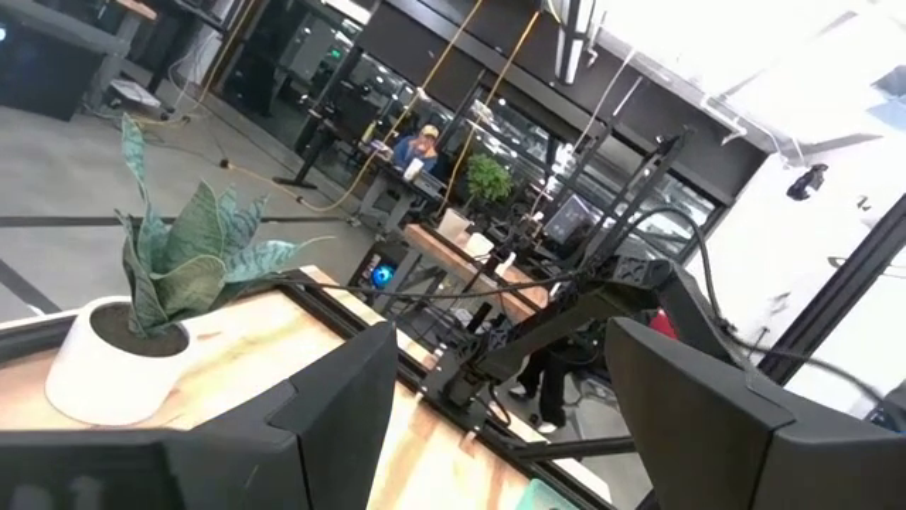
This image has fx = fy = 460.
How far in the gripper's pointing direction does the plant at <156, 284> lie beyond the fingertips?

0.245 metres

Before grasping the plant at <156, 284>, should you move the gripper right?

no

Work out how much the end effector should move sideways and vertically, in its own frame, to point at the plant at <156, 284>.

0.258 metres left, 0.091 metres down

